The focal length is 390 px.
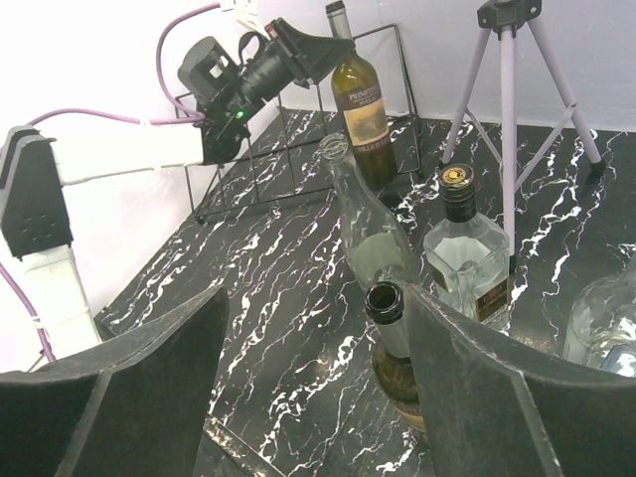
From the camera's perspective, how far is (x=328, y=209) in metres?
0.77

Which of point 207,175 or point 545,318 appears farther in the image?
point 207,175

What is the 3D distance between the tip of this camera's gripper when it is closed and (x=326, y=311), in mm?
481

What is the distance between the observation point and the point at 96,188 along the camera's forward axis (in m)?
0.80

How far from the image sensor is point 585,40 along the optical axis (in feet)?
1.88

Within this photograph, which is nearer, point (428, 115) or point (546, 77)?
point (546, 77)

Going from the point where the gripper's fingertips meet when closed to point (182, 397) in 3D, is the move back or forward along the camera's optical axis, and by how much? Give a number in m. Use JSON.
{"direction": "back", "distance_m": 0.050}

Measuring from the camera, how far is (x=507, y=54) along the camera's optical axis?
0.41 meters

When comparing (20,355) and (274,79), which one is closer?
(274,79)

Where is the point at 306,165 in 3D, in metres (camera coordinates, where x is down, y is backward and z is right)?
(-0.174, -0.879, -0.027)

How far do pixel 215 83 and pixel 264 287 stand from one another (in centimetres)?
34.6

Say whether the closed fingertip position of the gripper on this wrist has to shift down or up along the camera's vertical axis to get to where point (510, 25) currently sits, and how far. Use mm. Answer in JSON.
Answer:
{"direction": "up", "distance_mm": 245}

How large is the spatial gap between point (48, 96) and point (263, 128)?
0.49 m

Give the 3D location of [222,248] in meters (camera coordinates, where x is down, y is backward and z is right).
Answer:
(0.013, -0.808, -0.200)

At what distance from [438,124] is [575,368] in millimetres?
801

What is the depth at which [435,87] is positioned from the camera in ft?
2.54

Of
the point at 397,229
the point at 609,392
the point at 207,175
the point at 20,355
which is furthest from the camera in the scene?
the point at 207,175

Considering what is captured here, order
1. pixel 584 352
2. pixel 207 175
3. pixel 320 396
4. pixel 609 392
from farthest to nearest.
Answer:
pixel 207 175 → pixel 320 396 → pixel 584 352 → pixel 609 392

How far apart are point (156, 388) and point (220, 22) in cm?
102.4

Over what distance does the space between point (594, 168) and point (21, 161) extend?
0.77m

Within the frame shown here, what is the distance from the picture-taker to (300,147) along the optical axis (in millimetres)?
933

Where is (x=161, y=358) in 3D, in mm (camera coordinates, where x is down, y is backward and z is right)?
(26, -86, -35)

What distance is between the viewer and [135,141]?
1.563ft

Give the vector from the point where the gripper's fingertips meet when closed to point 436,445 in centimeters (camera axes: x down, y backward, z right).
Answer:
(3.7, 4.1, 3.5)

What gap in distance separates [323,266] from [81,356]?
60.3cm

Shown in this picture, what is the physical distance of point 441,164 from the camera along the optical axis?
0.71m

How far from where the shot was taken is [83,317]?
1.666 ft
